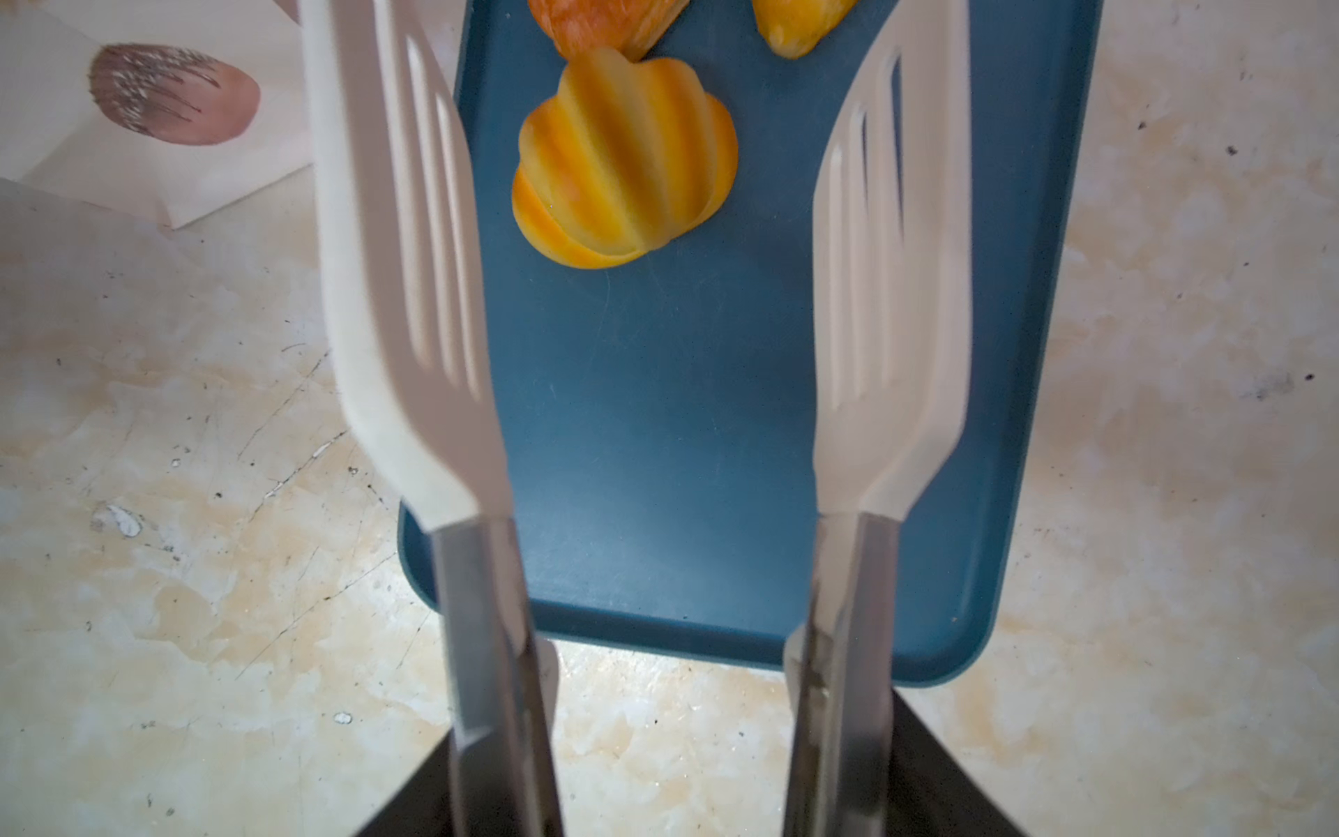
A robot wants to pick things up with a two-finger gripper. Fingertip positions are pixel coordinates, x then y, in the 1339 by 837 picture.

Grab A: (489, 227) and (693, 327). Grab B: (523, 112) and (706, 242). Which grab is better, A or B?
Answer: B

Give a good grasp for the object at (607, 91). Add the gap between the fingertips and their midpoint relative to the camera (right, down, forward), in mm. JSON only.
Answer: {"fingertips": [[514, 133], [729, 215]], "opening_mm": 90, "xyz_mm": [-22, -87, 187]}

